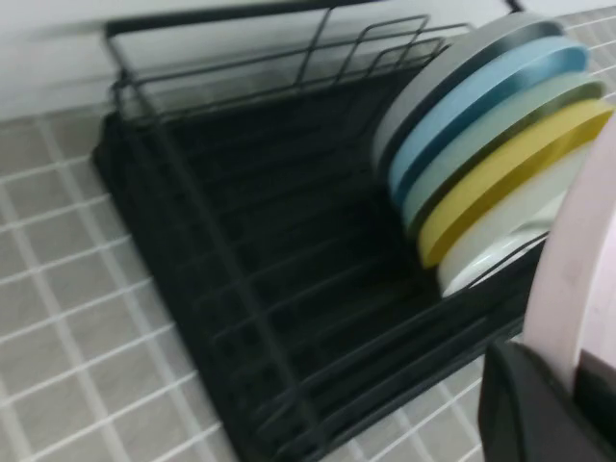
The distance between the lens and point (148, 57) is 44.5 centimeters.
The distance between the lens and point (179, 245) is 47.7 centimeters.
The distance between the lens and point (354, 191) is 54.6 centimeters.
